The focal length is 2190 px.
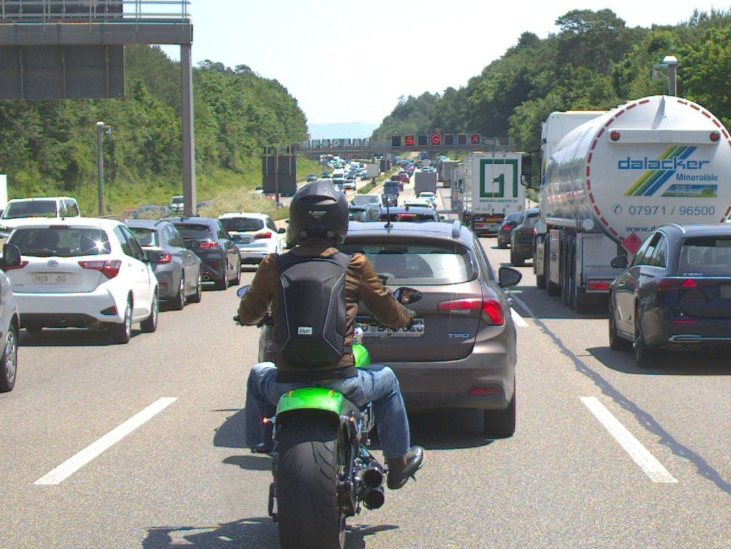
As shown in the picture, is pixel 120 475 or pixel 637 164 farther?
pixel 637 164

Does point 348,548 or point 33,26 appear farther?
point 33,26

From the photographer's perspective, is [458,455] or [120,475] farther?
[458,455]

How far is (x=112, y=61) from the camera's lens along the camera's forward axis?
73236 mm

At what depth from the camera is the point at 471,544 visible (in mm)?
10282

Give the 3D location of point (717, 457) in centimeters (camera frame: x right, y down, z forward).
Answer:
(227, 117, 1402)

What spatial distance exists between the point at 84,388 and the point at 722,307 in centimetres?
616

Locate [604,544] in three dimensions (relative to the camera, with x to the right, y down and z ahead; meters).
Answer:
(1.12, 1.25, 10.23)

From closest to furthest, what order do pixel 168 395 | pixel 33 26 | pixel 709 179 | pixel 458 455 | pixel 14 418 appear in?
pixel 458 455, pixel 14 418, pixel 168 395, pixel 709 179, pixel 33 26

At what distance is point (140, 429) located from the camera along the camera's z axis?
51.3ft

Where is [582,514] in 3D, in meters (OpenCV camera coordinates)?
(1.12, 1.23, 11.27)

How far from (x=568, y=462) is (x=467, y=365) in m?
0.94

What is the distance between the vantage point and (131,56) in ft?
240

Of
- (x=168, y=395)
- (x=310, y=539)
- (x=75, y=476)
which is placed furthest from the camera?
(x=168, y=395)

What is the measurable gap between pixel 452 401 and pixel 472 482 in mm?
1543

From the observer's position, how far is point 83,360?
2292cm

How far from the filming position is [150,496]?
12.0 meters

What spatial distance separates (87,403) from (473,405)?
4.76 meters

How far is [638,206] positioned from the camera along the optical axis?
32.9 m

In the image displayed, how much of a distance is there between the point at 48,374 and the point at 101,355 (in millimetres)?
2952

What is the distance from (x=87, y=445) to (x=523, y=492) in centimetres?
374

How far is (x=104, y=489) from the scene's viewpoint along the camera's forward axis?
12206 millimetres

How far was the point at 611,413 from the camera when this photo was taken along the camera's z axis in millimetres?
16949
